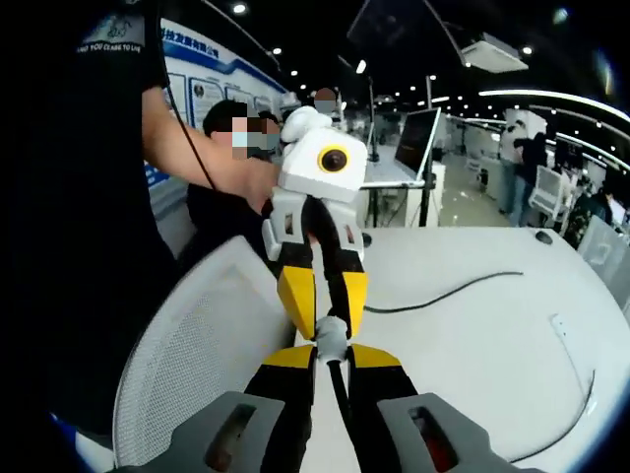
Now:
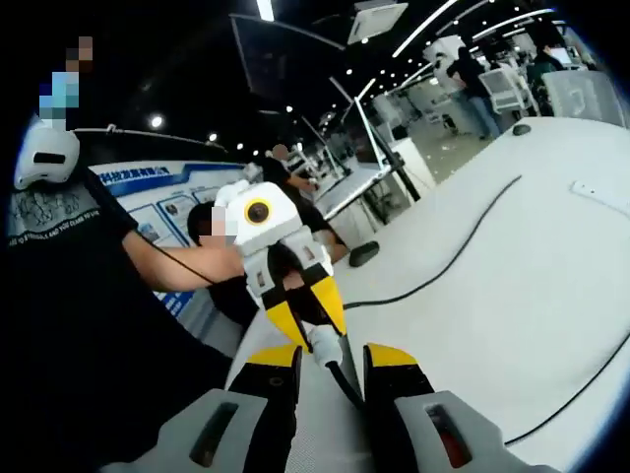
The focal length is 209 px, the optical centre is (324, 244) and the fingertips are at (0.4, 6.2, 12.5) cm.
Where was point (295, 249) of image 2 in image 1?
[336, 221]
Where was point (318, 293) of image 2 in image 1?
[349, 283]
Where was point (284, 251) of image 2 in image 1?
[324, 214]
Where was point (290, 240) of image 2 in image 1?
[335, 208]
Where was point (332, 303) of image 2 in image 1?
[357, 300]
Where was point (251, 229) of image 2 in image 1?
[313, 169]
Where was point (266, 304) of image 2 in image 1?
[285, 257]
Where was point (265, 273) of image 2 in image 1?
[296, 221]
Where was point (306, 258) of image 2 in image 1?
[346, 238]
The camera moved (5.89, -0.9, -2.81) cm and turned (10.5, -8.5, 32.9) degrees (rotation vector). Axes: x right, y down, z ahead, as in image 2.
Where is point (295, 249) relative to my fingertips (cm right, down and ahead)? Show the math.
In image 1: (336, 221)
Lens distortion: small
Without the rotation = (336, 221) rotated by (-10.5, 8.5, -32.9) degrees = (362, 246)
Disparity in x = 362 - 295 = 67 px
Pixels from centre = 362 - 324 = 38 px
Depth = (focal length · move right - pixels from centre · move ahead) / disparity = (209 · 5.89 - 38 · (-2.81)) / 67 = (1231.01 - (-106.78)) / 67 = 1337.79 / 67 = 20.0 cm
Right of the camera = (x - centre x) · depth / focal length = (295 - 324) · 20.0 / 209 = -2.8 cm
Down from the camera = (y - centre y) · depth / focal length = (249 - 244) · 20.0 / 209 = 0.5 cm
Offset = (right, down, depth) - fingertips = (-2.8, 0.5, 20.0) - (0.4, 6.2, 12.5) = (-3.2, -5.7, 7.5) cm
Between the fingers? no
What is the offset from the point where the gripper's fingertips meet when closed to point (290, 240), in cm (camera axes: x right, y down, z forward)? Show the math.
In image 1: (335, 208)
Lens distortion: small
Without the rotation = (335, 208) rotated by (-10.5, 8.5, -32.9) degrees = (354, 236)
Disparity in x = 354 - 290 = 64 px
Pixels from centre = 354 - 324 = 30 px
Depth = (focal length · move right - pixels from centre · move ahead) / disparity = (209 · 5.89 - 30 · (-2.81)) / 64 = (1231.01 - (-84.3)) / 64 = 1315.31 / 64 = 20.6 cm
Right of the camera = (x - centre x) · depth / focal length = (290 - 324) · 20.6 / 209 = -3.4 cm
Down from the camera = (y - centre y) · depth / focal length = (240 - 244) · 20.6 / 209 = -0.4 cm
Offset = (right, down, depth) - fingertips = (-3.4, -0.4, 20.6) - (0.4, 6.2, 12.5) = (-3.8, -6.6, 8.1) cm
Between the fingers? no
